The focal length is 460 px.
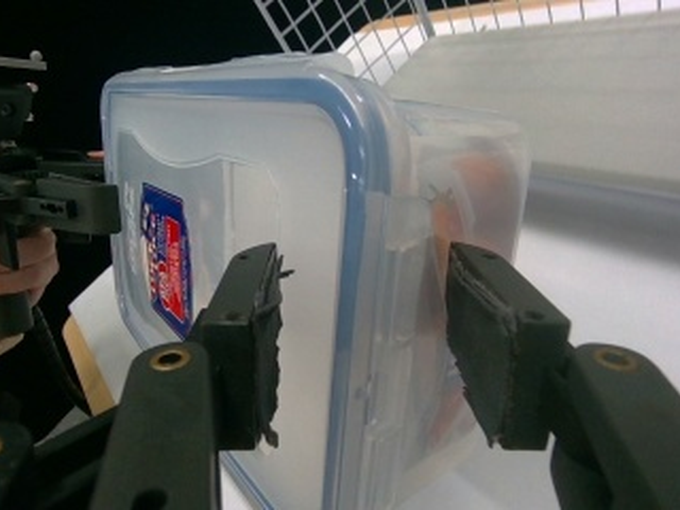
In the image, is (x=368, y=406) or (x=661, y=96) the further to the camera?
(x=661, y=96)

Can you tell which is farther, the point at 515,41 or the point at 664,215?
the point at 515,41

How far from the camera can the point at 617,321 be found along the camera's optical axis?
22.3 centimetres

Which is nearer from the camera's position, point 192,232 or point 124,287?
point 192,232

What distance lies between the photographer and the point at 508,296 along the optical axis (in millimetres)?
79

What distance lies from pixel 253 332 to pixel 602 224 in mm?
248

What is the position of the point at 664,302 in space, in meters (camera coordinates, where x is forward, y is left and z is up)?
(0.219, -0.151, -0.022)

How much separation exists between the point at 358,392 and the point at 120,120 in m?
0.202

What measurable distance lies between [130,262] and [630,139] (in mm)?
287

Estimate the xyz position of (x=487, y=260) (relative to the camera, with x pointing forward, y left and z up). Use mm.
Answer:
(93, -29, -1)

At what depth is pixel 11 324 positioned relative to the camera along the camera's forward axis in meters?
0.275

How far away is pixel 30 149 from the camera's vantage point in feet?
0.892

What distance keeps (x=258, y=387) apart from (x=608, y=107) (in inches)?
11.84

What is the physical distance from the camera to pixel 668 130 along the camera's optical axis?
257 millimetres

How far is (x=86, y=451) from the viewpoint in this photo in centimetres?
6.0

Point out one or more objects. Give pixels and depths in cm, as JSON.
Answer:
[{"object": "smooth blue-edged lid", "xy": [247, 202], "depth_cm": 13.9}]

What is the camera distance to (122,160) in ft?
0.774

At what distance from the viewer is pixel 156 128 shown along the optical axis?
19.6 cm
